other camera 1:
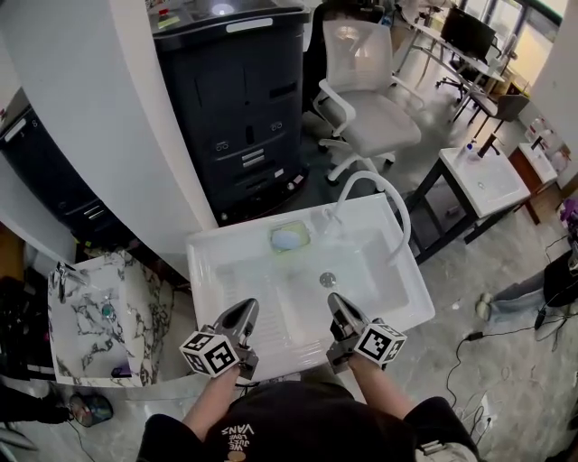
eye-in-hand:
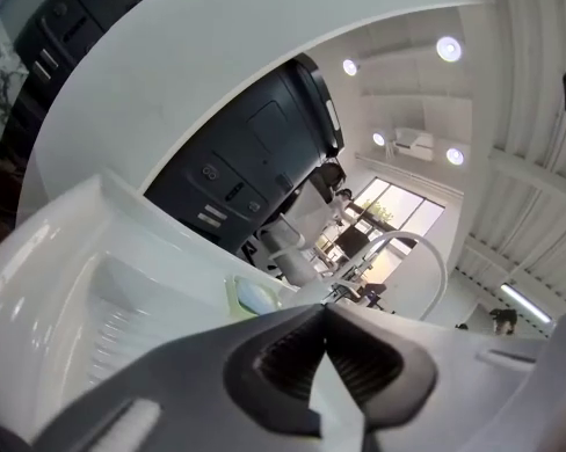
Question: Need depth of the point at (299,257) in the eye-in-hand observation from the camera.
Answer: 1.12 metres

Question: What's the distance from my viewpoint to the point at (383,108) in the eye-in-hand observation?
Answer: 4.78 metres

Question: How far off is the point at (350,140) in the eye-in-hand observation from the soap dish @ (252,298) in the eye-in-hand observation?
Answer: 7.54 metres

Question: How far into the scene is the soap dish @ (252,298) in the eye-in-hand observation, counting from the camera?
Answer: 0.32 metres

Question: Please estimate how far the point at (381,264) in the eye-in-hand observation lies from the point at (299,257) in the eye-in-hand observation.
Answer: 4.45 metres

